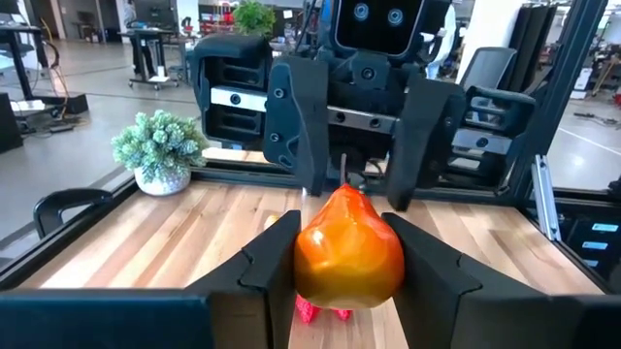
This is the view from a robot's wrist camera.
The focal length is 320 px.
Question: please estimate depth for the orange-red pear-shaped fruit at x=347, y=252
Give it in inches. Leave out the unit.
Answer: 3.2

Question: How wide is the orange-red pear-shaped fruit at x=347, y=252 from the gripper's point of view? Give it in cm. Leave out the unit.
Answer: 3.0

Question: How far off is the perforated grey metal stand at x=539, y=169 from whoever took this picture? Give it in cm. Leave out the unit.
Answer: 57.2

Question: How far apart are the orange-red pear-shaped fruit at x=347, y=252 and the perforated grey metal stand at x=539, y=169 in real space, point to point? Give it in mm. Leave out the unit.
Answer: 639

